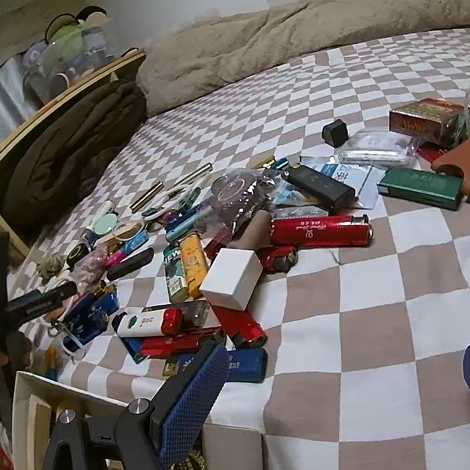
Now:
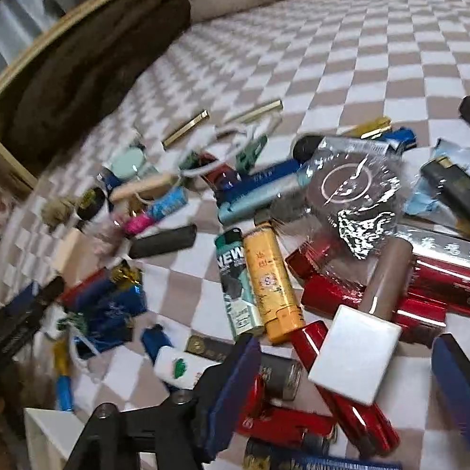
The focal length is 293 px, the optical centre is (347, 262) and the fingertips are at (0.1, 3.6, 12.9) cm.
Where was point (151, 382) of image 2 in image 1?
[116, 347]
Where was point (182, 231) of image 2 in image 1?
[143, 253]
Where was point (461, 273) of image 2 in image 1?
[301, 221]
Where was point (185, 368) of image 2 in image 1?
[136, 319]
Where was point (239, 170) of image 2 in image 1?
[180, 210]
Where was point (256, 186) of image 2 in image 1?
[190, 215]
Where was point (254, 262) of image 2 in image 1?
[184, 254]
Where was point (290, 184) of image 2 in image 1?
[208, 208]
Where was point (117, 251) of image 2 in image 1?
[99, 280]
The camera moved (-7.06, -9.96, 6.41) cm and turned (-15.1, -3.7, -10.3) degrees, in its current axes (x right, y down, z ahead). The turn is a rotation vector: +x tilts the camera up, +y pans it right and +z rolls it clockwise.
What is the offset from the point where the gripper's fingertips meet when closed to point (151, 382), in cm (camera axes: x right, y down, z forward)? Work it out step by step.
Same point in image 1: (116, 347)
Lens distortion: too large to triangulate
Depth by eye ~ 16.2 cm
Right of the camera ~ -14.0 cm
Down from the camera ~ 8.6 cm
From the fingertips = (right, down, depth) - fingertips = (-14.0, 8.6, 16.2) - (0.1, 3.6, 12.9) = (-14.1, 5.0, 3.3) cm
Between the fingers? no
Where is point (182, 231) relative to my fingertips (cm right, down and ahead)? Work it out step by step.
Same point in image 1: (143, 253)
Lens distortion: too large to triangulate
Depth by eye ~ 21.4 cm
Right of the camera ~ -13.7 cm
Down from the camera ~ -2.6 cm
From the fingertips = (right, down, depth) - fingertips = (-13.7, -2.6, 21.4) - (0.1, 3.6, 12.9) = (-13.8, -6.2, 8.5) cm
Between the fingers? no
